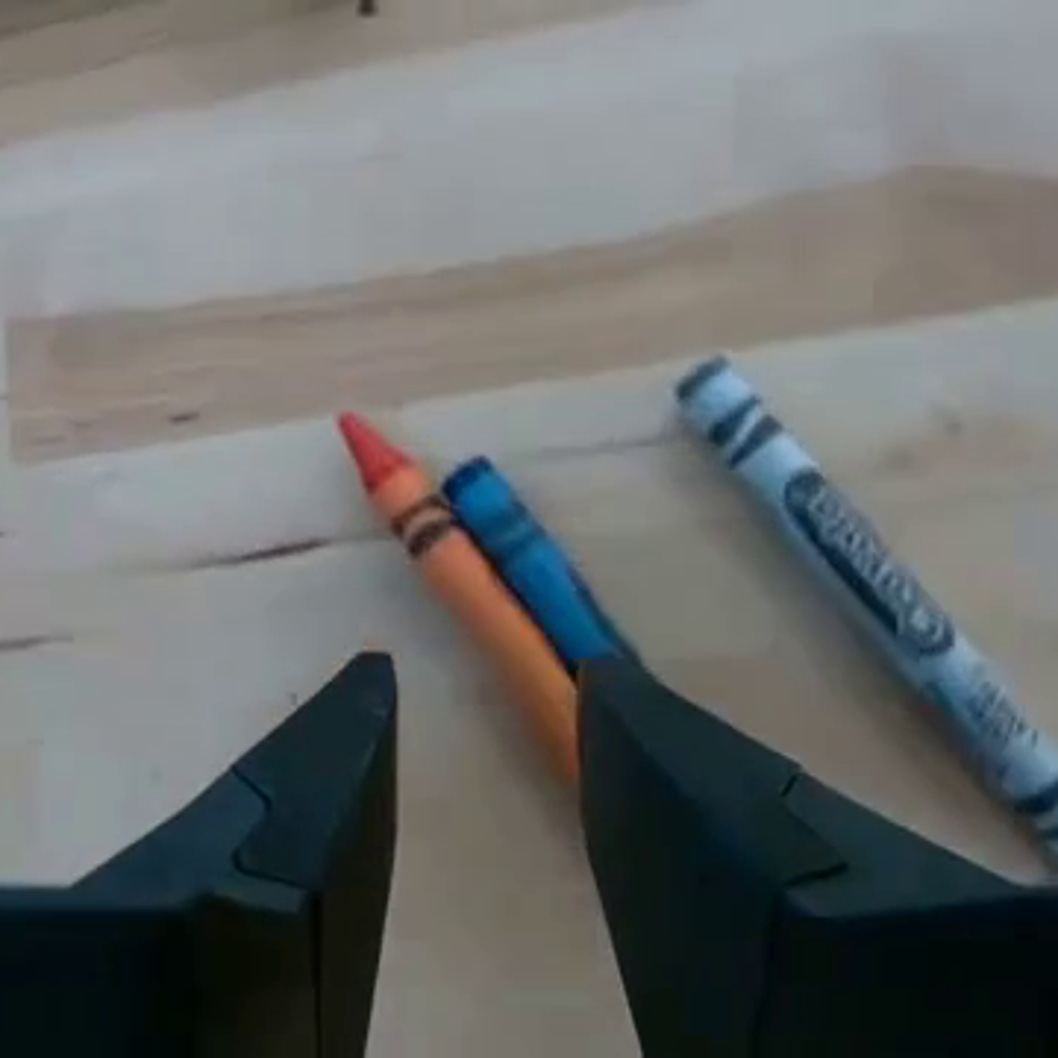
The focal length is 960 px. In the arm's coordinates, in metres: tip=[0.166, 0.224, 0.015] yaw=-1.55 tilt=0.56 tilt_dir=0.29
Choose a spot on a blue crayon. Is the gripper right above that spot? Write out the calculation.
Blue crayon: pixel (524, 553)
Where the gripper would land: (511, 706)
Offset right in the image ≈ 0.003 m
Offset up in the image ≈ 0.021 m
Image right, in the arm's axes = (cos(yaw), sin(yaw)) = (cos(-1.55), sin(-1.55)) = (0.021, -1.000)
Image up, in the arm's axes = (-sin(yaw), cos(yaw)) = (1.000, 0.021)
Move = offset right × image right + offset up × image up = 0.003 × (0.021, -1.000) + 0.021 × (1.000, 0.021) = (0.021, -0.003) m
Goal = tip + move = (0.166, 0.224) + (0.021, -0.003) = (0.187, 0.221) m
Length of the move = √(0.021² + (-0.003)²) = 0.021 m
Lined up (within 0.02 m)? 0.021 ≥ 0.02, so no
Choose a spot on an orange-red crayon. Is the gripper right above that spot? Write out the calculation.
Orange-red crayon: pixel (407, 498)
Where the gripper would land: (511, 706)
Offset right in the image ≈ -0.013 m
Offset up in the image ≈ 0.029 m
Image right, in the arm's axes = (cos(yaw), sin(yaw)) = (cos(-1.55), sin(-1.55)) = (0.021, -1.000)
Image up, in the arm's axes = (-sin(yaw), cos(yaw)) = (1.000, 0.021)
Move = offset right × image right + offset up × image up = -0.013 × (0.021, -1.000) + 0.029 × (1.000, 0.021) = (0.029, 0.014) m
Goal = tip + move = (0.166, 0.224) + (0.029, 0.014) = (0.195, 0.238) m
Length of the move = √(0.029² + 0.014²) = 0.032 m
Lined up (within 0.02 m)? 0.032 ≥ 0.02, so no
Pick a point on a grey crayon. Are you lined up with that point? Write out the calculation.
Grey crayon: pixel (1027, 768)
Where the gripper would land: (511, 706)
Offset right in the image ≈ 0.065 m
Offset up in the image ≈ -0.008 m
Image right, in the arm's axes = (cos(yaw), sin(yaw)) = (cos(-1.55), sin(-1.55)) = (0.021, -1.000)
Image up, in the arm's axes = (-sin(yaw), cos(yaw)) = (1.000, 0.021)
Move = offset right × image right + offset up × image up = 0.065 × (0.021, -1.000) + (-0.008) × (1.000, 0.021) = (-0.007, -0.065) m
Goal = tip + move = (0.166, 0.224) + (-0.007, -0.065) = (0.159, 0.159) m
Length of the move = √((-0.007)² + (-0.065)²) = 0.065 m
Lined up (within 0.02 m)? 0.065 ≥ 0.02, so no
